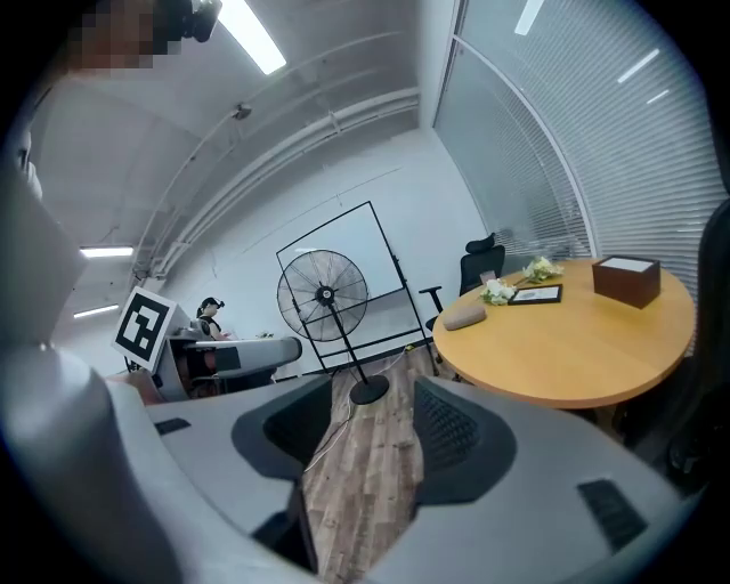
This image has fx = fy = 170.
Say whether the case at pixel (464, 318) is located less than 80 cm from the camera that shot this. yes
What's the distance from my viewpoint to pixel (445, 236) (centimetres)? 172 cm.
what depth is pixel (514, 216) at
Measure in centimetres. Maybe 104 cm.
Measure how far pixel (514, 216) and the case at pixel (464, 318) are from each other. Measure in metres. About 1.14 m.
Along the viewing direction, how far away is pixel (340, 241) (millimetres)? Its depth is about 1635 mm.
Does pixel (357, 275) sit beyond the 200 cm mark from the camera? no
